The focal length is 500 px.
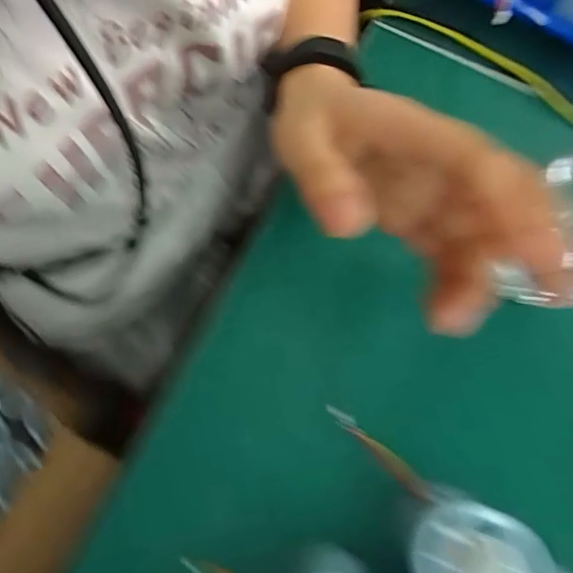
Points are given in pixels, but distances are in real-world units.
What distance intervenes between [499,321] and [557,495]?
0.484ft

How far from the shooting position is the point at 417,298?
1.976 feet

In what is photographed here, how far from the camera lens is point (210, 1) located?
0.226 meters

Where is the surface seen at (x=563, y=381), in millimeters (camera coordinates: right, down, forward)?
(229, 74, 467)

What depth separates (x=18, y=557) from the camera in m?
0.450

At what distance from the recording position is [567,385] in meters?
0.464

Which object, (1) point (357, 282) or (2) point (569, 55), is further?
(1) point (357, 282)

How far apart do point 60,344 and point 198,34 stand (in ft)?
1.184

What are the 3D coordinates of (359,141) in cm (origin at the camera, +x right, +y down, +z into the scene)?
(2.9, -6.0, 20.3)

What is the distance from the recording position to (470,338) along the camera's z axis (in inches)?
21.63

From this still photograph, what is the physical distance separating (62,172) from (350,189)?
0.468 feet

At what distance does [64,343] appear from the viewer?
490 mm

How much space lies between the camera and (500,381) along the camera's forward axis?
52.4cm

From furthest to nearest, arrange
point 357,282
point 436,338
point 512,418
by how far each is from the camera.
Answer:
1. point 357,282
2. point 436,338
3. point 512,418

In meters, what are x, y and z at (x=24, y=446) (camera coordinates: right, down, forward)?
(-0.273, 0.162, 0.523)

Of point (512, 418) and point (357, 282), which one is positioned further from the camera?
point (357, 282)

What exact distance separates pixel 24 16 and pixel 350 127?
0.448 feet

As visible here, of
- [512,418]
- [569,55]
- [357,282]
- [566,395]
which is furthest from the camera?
[357,282]

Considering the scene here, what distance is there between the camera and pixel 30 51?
182 mm

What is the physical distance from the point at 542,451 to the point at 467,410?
76mm

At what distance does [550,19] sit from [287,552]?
447 mm

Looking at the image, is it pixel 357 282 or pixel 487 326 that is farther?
pixel 357 282

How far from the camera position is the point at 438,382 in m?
0.576
